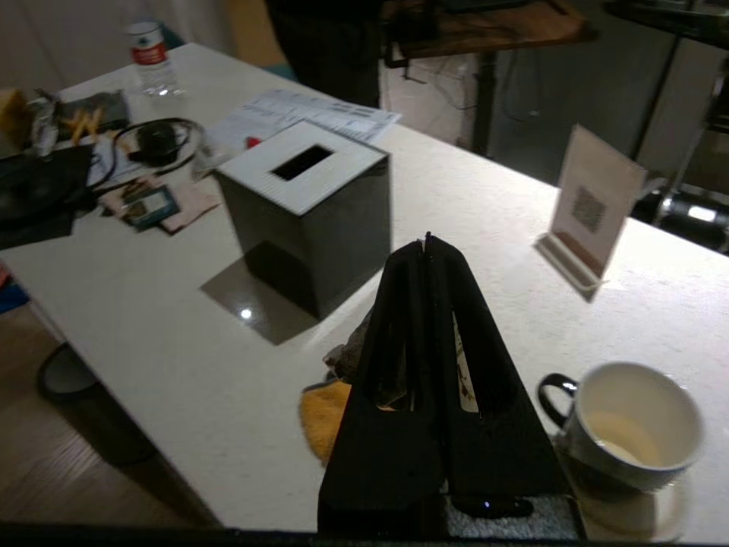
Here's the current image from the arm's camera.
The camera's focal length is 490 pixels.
Next: depth of point x=569, y=67 minus depth of point x=171, y=403.
A. 3473 mm
B. 1048 mm
C. 1908 mm
B
How far is point x=355, y=223 from where the picture was taken?
A. 258 mm
B. 524 mm
C. 1065 mm
B
Can you tell how far point x=200, y=393 is from the camera?
A. 1010 mm
B. 513 mm
B
